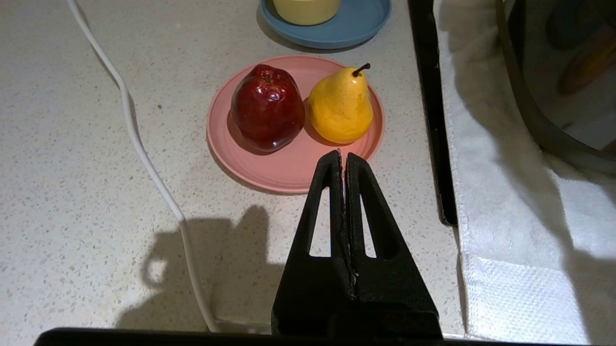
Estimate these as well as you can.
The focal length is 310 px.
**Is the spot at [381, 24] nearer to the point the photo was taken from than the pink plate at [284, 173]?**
no

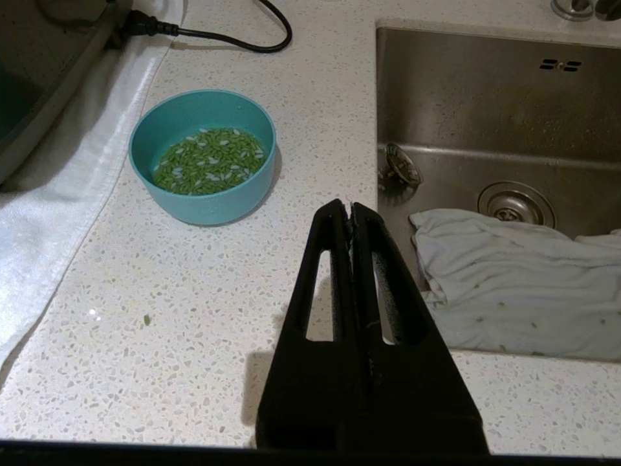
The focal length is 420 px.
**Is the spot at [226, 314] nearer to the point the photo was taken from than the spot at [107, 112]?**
yes

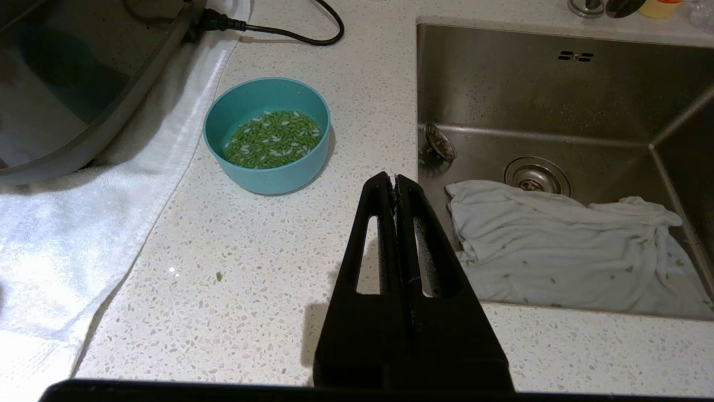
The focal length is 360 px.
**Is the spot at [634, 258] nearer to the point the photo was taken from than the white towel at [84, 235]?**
no

